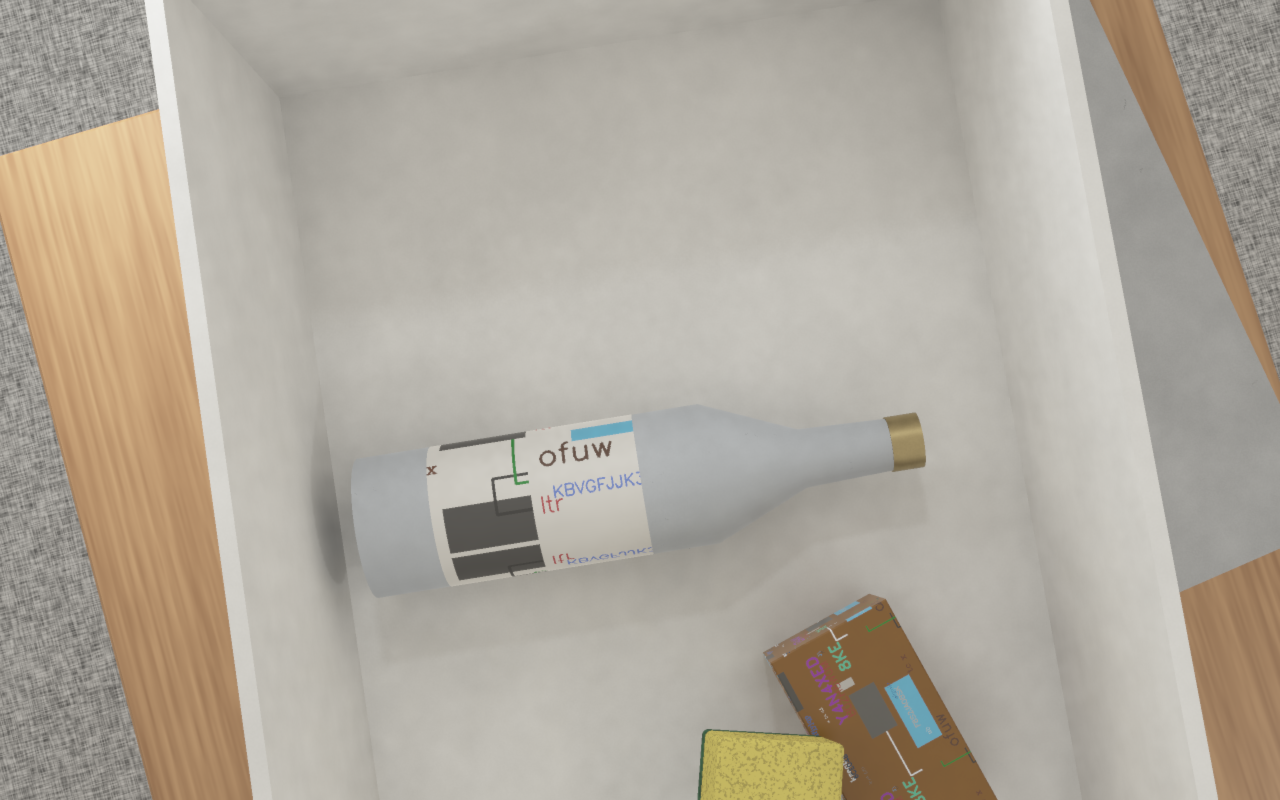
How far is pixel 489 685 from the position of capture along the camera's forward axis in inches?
35.10

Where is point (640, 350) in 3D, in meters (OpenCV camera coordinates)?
(0.000, -0.028, 0.905)

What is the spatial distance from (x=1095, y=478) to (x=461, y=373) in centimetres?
35.7

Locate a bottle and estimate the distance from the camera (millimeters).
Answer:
[597,491], 823 millimeters

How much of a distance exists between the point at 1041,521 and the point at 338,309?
0.41m

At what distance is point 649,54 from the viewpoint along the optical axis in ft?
3.02

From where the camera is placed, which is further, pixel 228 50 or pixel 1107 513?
pixel 228 50

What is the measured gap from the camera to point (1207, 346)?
2.956 feet

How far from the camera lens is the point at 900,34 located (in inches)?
36.10

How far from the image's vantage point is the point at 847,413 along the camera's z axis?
90.0cm

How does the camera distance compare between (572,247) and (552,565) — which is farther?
(572,247)

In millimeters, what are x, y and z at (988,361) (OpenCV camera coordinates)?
(197, -22, 900)

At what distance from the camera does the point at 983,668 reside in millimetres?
886

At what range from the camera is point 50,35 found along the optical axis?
1.57 m

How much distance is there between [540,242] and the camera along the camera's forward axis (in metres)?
0.91

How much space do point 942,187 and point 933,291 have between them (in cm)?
6.0

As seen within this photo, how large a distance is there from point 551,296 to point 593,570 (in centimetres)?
15.7
